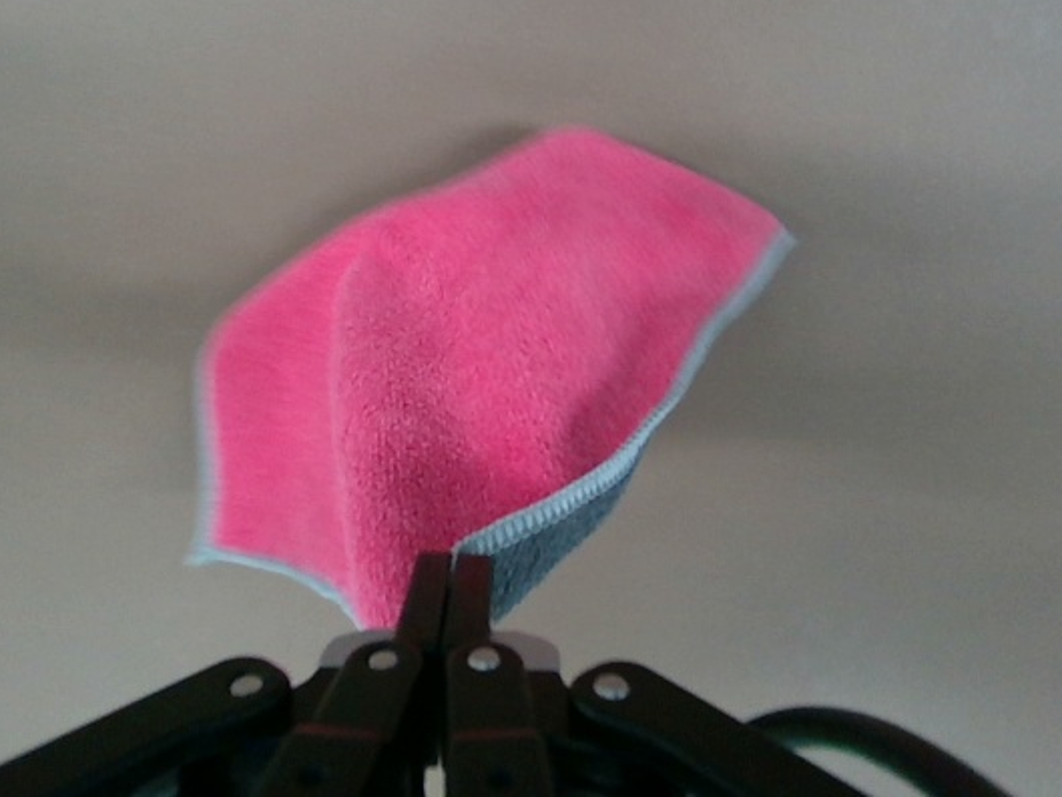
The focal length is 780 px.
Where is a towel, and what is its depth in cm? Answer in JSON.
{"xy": [452, 380], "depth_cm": 24.5}
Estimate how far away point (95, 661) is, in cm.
42.5
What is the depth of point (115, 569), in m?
0.401
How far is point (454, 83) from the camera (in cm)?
30.9
